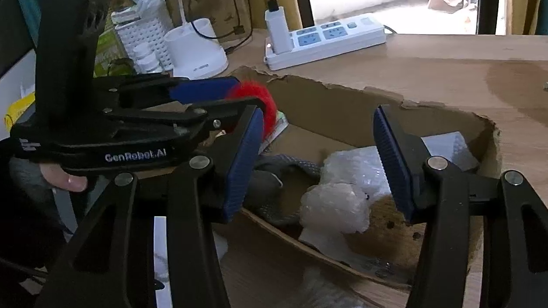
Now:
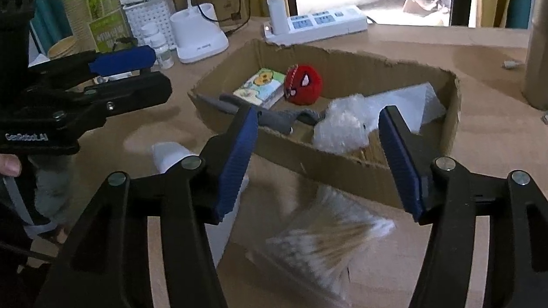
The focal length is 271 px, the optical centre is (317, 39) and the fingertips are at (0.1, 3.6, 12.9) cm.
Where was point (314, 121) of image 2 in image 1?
[308, 178]
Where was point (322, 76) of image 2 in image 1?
[321, 117]
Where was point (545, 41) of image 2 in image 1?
out of view
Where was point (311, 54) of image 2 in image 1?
[307, 90]
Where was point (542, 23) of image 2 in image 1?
out of view
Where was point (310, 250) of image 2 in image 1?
out of view
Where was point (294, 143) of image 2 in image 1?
[273, 235]
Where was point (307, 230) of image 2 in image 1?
out of view
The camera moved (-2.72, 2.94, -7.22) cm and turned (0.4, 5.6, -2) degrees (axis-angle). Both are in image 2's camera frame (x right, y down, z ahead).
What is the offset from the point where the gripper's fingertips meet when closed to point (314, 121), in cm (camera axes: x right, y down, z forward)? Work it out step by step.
Same point in image 1: (308, 178)
Lens distortion: too large to triangulate
Estimated depth ~ 28.1 cm
Right of the camera ~ -0.4 cm
Down from the camera ~ 8.8 cm
From the fingertips = (right, down, depth) - fingertips = (-0.4, 8.8, 28.1) - (0.1, 3.6, 12.9) = (-0.5, 5.2, 15.2) cm
Between the fingers? no
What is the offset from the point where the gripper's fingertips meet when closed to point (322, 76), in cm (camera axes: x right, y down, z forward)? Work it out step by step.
Same point in image 1: (321, 117)
Lens distortion: small
Corrected for the turn = (321, 117) rotated by (-0.4, -5.6, 2) degrees = (292, 119)
Disparity in y = 119 - 76 = 43 px
Pixels from centre = 119 - 39 = 80 px
Depth = (focal length * move down - pixels from centre * move ahead) / disparity = (271 * 2.94 - 80 * (-7.22)) / 43 = (796.74 - (-577.6)) / 43 = 1374.34 / 43 = 32.0 cm
Right of the camera = (x - centre x) * depth / focal length = (322 - 317) * 32.0 / 271 = 0.6 cm
Down from the camera = (y - centre y) * depth / focal length = (76 - 39) * 32.0 / 271 = 4.4 cm
From the fingertips = (right, down, depth) - fingertips = (0.6, 4.4, 32.0) - (0.1, 3.6, 12.9) = (0.5, 0.8, 19.1) cm
Between the fingers? no
